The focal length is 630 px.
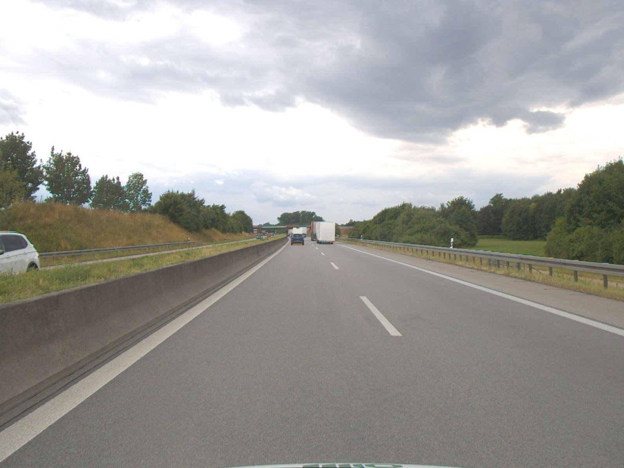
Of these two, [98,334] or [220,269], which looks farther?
[220,269]

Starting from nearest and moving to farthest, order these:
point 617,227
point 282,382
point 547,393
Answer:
1. point 547,393
2. point 282,382
3. point 617,227

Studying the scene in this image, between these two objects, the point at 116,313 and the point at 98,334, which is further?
the point at 116,313

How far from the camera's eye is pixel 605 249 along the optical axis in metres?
61.4

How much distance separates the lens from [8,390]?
5.52 m

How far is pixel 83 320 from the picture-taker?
776cm

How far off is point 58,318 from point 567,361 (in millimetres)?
5968

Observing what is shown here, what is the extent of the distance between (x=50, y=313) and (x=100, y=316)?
1.60 meters

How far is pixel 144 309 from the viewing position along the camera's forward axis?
1041 centimetres

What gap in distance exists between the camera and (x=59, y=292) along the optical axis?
24.2 ft

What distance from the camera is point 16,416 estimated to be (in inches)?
208

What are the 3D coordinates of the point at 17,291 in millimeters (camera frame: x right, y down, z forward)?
(-3574, 666, 7687)

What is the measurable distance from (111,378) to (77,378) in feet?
1.20

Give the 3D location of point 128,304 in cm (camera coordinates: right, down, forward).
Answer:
(-283, 103, 977)

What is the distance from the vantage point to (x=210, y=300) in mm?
14418

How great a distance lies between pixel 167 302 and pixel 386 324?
422 centimetres

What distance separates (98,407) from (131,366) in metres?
1.72

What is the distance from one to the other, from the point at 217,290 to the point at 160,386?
10.4 meters

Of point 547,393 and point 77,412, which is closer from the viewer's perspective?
point 77,412

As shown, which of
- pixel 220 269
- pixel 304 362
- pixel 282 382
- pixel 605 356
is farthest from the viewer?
pixel 220 269

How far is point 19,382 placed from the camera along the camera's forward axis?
225 inches

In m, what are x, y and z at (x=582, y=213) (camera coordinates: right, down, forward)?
(34.19, -2.40, 79.22)

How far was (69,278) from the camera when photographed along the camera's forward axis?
9.37 meters
